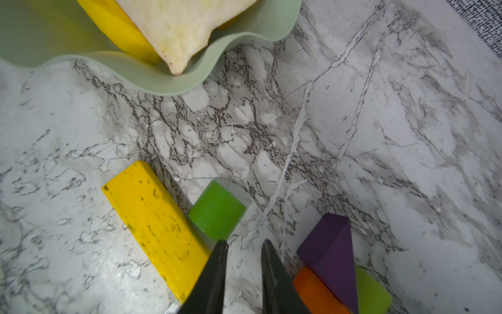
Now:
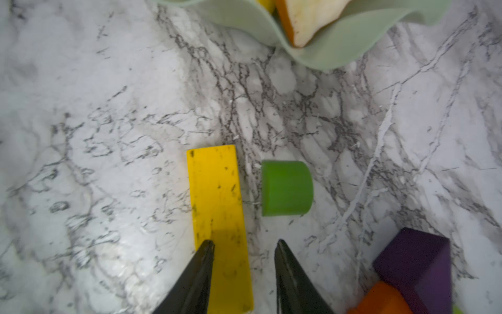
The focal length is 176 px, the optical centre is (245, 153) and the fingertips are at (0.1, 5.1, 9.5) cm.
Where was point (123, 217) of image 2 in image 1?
[52, 244]
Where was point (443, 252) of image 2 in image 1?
[344, 230]
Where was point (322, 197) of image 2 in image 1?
[242, 198]
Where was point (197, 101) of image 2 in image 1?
[115, 131]
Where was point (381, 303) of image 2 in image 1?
[300, 287]
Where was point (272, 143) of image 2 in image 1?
[189, 156]
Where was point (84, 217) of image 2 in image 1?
[15, 250]
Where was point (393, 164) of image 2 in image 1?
[311, 156]
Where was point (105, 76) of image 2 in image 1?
[29, 124]
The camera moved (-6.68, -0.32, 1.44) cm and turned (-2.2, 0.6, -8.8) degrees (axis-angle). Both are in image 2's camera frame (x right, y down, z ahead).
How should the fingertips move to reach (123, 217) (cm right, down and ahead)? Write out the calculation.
Match in image 1: (52, 244)
Lens distortion: small
Without the rotation = (52, 244) rotated by (2.2, -0.6, 8.8) degrees = (40, 206)
Parallax in x = 40 - 123 = -83 px
Pixels from centre = 40 - 245 = -205 px
Depth = (focal length * move right - pixels from centre * move ahead) / parallax = (176 * (-6.68) - (-205) * 1.44) / (-83) = (-1175.68 - (-295.2)) / (-83) = -880.48 / (-83) = 10.6 cm
Right of the camera: about -7.3 cm
Down from the camera: about 3.7 cm
From the fingertips = (right, down, depth) - fingertips = (-7.3, 3.7, 10.6) - (0.1, 5.1, 9.5) = (-7.4, -1.4, 1.1) cm
Between the fingers? no
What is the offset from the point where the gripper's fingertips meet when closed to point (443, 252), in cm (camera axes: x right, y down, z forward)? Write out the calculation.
Match in image 1: (344, 230)
Lens distortion: small
Without the rotation = (344, 230) rotated by (2.2, -0.6, 8.8) degrees = (328, 235)
Parallax in x = 328 - 443 = -115 px
Pixels from centre = 328 - 245 = 83 px
Depth = (focal length * move right - pixels from centre * move ahead) / parallax = (176 * (-6.68) - 83 * 1.44) / (-115) = (-1175.68 - 119.52) / (-115) = -1295.2 / (-115) = 11.3 cm
Right of the camera: about 12.8 cm
Down from the camera: about 6.0 cm
From the fingertips = (right, down, depth) - fingertips = (12.8, 6.0, 11.3) - (0.1, 5.1, 9.5) = (12.7, 0.9, 1.8) cm
Between the fingers? no
